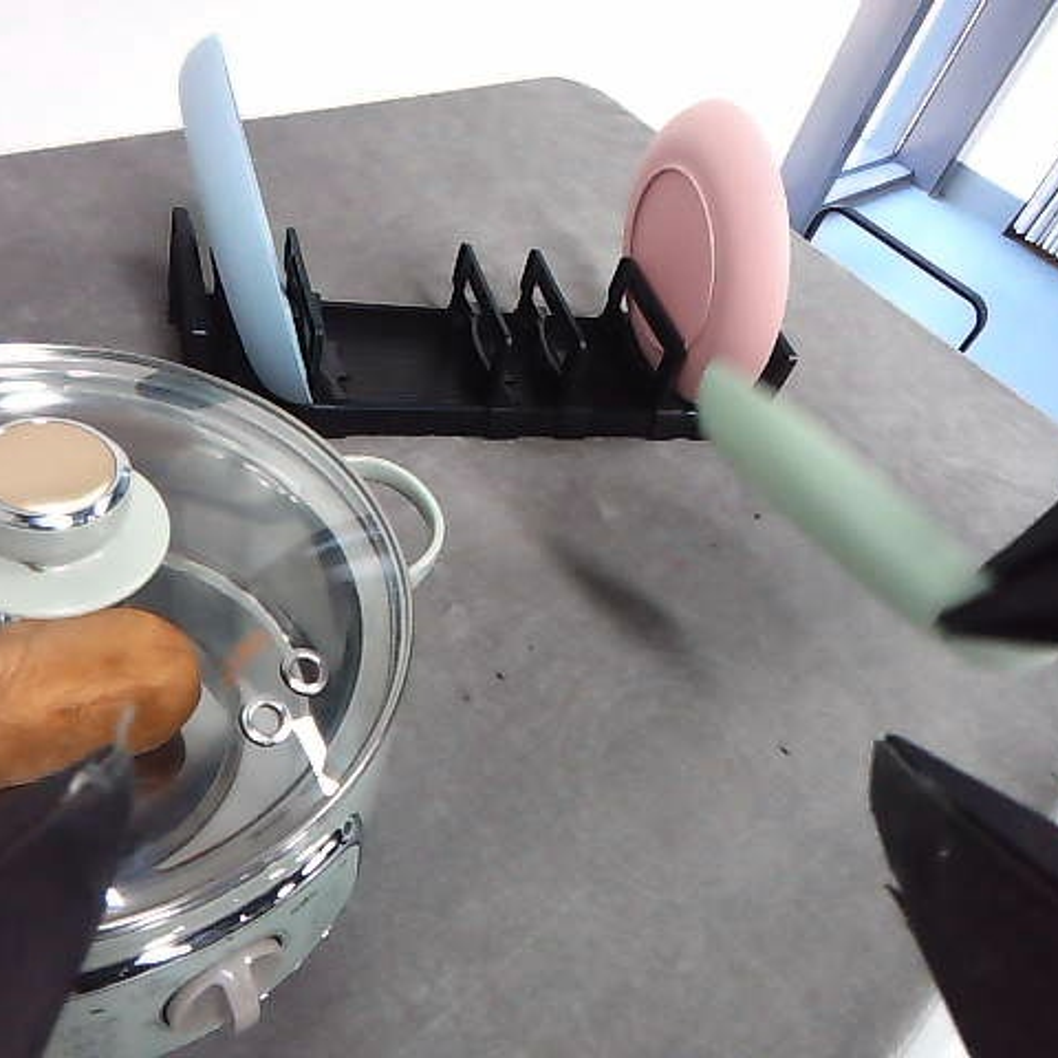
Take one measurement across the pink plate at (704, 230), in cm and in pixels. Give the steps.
True size: about 17.3 cm
Opposite edges: (667, 123), (763, 369)
Size in pixels = sqrt((763 - 667)^2 + (369 - 123)^2) = 264 px
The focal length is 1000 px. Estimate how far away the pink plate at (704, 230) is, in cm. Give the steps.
Distance from the camera = focal length * true size / size in pixels = 1000 * 17.3 / 264 = 65.5 cm
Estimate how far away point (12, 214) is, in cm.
68.9
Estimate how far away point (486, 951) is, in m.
0.438
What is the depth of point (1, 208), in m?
0.689
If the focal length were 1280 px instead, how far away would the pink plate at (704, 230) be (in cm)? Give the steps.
Distance from the camera = focal length * true size / size in pixels = 1280 * 17.3 / 264 = 83.9 cm
